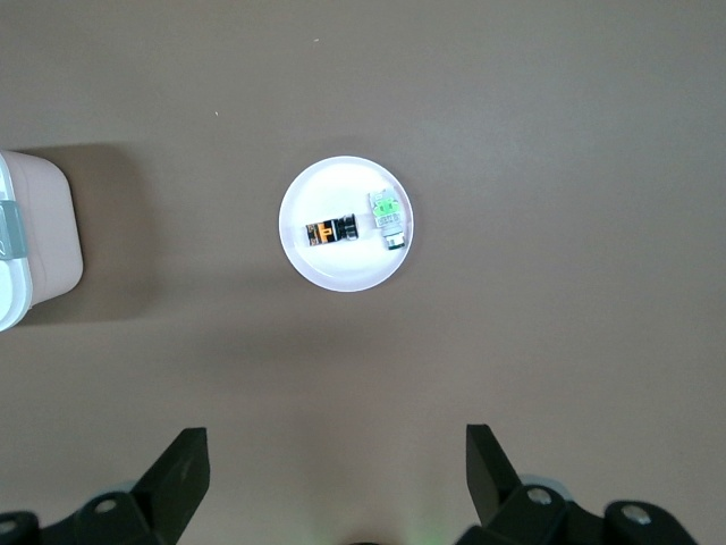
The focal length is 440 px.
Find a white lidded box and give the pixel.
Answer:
(34, 239)

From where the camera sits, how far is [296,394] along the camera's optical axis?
662 millimetres

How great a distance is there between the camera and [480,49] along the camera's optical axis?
1.864 ft

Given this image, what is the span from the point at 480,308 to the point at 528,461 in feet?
0.822

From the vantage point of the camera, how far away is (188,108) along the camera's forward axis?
1.975 ft

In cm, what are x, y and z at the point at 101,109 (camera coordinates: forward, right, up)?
(60.9, -37.0, 23.1)

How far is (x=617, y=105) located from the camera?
0.569 meters

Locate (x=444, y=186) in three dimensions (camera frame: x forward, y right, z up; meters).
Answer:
(0.600, 0.107, 0.119)

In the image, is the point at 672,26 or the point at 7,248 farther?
the point at 672,26

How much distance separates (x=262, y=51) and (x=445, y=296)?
41.6 cm

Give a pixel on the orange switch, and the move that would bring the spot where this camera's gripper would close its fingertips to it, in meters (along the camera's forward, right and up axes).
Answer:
(332, 232), offset (0.420, -0.033, 0.116)

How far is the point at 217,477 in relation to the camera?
69.4 cm

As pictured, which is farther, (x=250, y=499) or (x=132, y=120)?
(x=250, y=499)

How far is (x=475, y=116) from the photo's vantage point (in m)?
0.582

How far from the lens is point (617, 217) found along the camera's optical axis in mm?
592

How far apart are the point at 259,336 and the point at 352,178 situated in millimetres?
267

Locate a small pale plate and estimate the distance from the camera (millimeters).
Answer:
(340, 278), 624 millimeters

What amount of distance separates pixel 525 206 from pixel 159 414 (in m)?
0.630

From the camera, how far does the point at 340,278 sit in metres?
0.624

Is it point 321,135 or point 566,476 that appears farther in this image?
point 566,476
